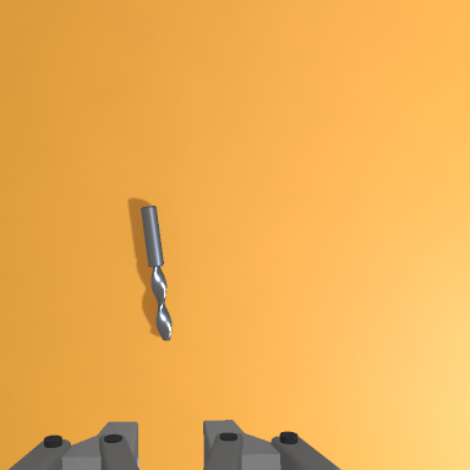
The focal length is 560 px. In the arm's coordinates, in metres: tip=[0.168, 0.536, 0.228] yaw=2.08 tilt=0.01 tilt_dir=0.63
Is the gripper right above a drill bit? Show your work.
Drill bit: at (157, 272)
Going straight down, the gripper lands at: (167, 295)
Gap right in the picture ~ -0.009 m
Gap up in the picture ~ 0.020 m
Picture right, in the arm's axes = (cos(yaw), sin(yaw)) = (cos(2.08), sin(2.08)) = (-0.487, 0.873)
Picture up, in the arm's axes = (-sin(yaw), cos(yaw)) = (-0.873, -0.487)
Move = gap right * picture right + gap up * picture up = -0.009 * (-0.487, 0.873) + 0.020 * (-0.873, -0.487) = (-0.013, -0.018) m
New position = tip + move = (0.168, 0.536) + (-0.013, -0.018) = (0.155, 0.518) m
Distance to move = sqrt((-0.013)**2 + (-0.018)**2) = 0.022 m
Lined up (within 0.02 m)? 0.022 >= 0.02, so no
